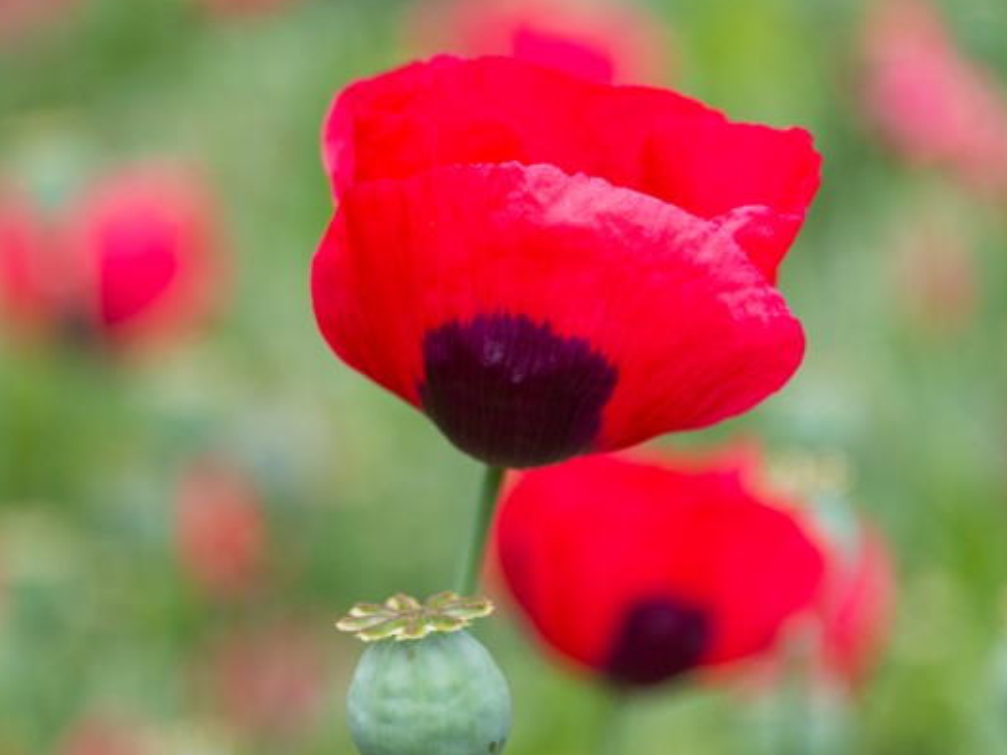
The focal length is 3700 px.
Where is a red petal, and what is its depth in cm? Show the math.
Location: (578, 142)
Edges: (337, 100), (818, 180)
Span in pixels = sqrt((818 - 337)**2 + (180 - 100)**2) = 488 px
Actual span ~ 9.9 cm
Depth = focal length * actual span / span in pixels = 3700 * 9.9 / 488 = 75.1 cm
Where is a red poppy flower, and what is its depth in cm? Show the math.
Location: (557, 257)
Edges: (335, 218), (782, 299)
Span in pixels = sqrt((782 - 335)**2 + (299 - 218)**2) = 454 px
Actual span ~ 9.0 cm
Depth = focal length * actual span / span in pixels = 3700 * 9.0 / 454 = 73.3 cm
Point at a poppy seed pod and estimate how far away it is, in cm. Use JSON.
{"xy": [427, 696], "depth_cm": 69.6}
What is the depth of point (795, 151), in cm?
73.4
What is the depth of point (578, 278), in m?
0.724
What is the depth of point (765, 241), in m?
0.722
